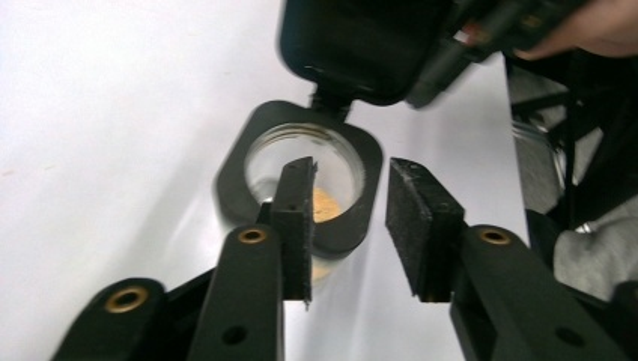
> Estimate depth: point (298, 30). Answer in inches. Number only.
6.2
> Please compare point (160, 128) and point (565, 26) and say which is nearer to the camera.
point (565, 26)
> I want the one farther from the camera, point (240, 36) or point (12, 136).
point (240, 36)
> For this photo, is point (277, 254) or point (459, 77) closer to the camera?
point (277, 254)
